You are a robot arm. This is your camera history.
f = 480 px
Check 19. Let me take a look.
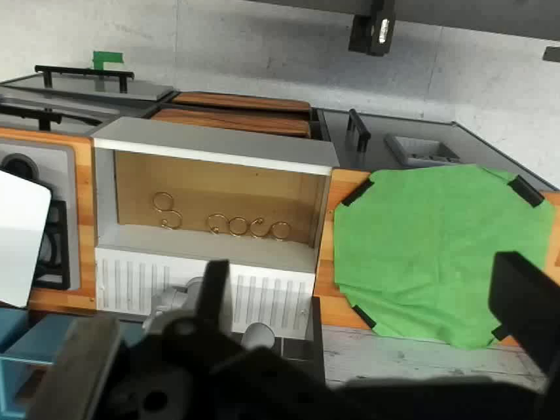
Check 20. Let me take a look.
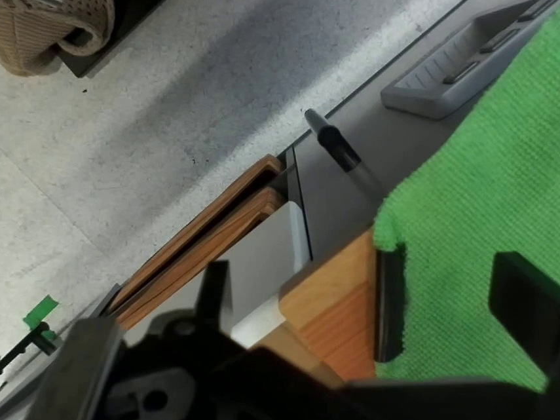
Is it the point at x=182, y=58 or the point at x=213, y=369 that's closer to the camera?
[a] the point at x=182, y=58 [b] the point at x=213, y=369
[b] the point at x=213, y=369
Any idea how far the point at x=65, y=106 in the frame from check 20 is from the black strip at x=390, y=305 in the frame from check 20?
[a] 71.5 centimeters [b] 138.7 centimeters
[a] 71.5 centimeters
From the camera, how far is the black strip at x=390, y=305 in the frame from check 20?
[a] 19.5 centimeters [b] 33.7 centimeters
[a] 19.5 centimeters
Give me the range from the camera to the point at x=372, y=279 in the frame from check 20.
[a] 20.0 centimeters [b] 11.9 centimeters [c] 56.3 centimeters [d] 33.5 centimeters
[a] 20.0 centimeters
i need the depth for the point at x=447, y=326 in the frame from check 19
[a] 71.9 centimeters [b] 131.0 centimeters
[a] 71.9 centimeters
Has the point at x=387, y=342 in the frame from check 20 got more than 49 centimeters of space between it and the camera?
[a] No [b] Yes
[a] No
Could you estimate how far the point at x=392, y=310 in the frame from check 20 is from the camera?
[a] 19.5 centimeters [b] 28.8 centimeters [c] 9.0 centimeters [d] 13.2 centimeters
[a] 19.5 centimeters
